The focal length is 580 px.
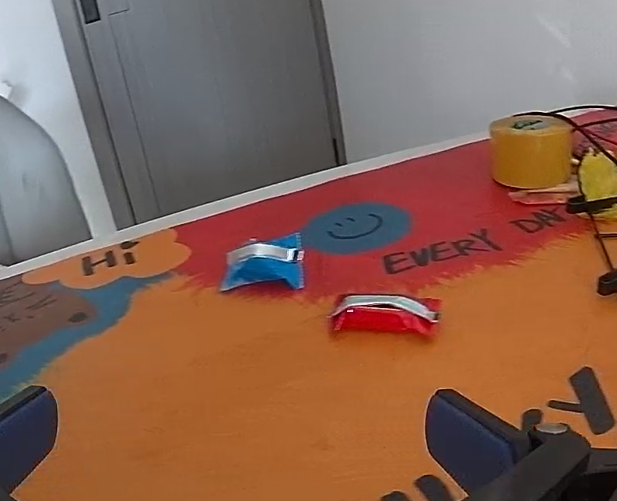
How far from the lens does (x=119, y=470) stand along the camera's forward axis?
281mm

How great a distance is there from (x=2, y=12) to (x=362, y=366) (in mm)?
1767

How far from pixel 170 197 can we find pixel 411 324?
69.35 inches

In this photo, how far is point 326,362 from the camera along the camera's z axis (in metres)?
0.34

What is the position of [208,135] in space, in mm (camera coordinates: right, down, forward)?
(-338, -396, 1960)

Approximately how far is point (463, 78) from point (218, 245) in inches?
37.61

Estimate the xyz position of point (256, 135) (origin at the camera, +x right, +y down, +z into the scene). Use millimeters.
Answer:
(-179, -404, 2020)

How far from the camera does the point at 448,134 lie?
4.572 ft

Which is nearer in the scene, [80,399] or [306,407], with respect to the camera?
[306,407]

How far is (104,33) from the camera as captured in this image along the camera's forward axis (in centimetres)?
169.6

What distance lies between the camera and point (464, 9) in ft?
3.78

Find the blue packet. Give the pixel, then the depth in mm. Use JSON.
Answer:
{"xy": [262, 261], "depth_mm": 415}

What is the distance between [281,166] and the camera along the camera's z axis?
2.10 meters

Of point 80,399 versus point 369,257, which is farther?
point 369,257

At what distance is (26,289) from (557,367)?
1.418ft

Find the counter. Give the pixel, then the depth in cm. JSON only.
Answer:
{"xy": [222, 394], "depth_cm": 32.7}

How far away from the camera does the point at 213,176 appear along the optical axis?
2028 millimetres

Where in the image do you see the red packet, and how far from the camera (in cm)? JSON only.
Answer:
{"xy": [385, 314], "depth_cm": 34.9}

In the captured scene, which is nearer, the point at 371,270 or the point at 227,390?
the point at 227,390

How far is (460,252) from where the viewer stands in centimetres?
42.7
